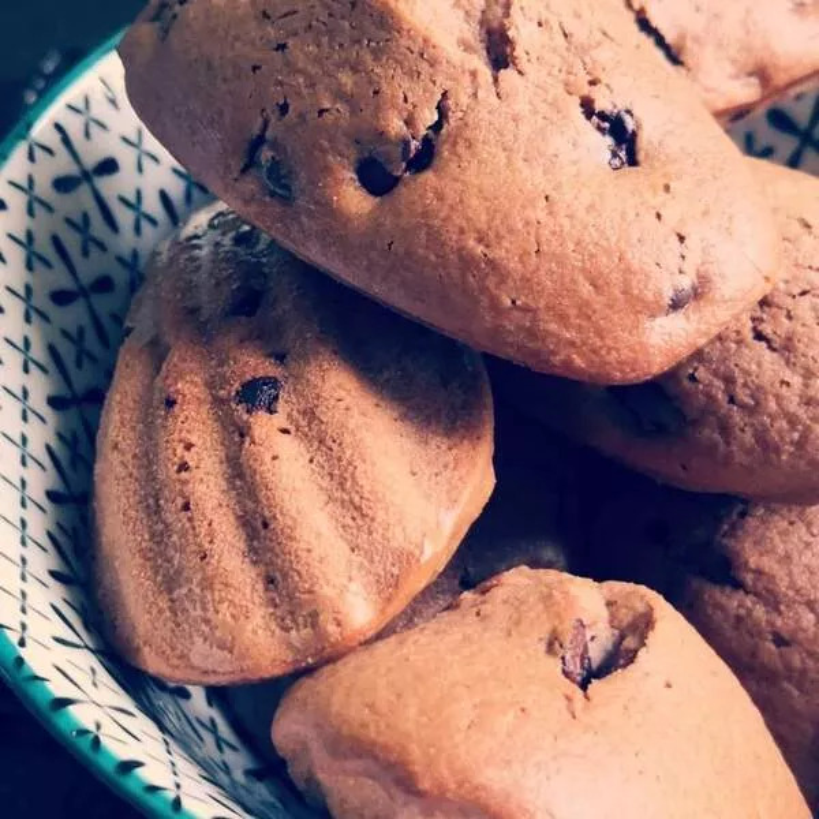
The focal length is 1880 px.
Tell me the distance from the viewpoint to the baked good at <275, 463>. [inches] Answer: 8.8 inches
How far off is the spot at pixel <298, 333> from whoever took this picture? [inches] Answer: 9.0 inches
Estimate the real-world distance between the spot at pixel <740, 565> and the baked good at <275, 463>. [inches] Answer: 2.5 inches
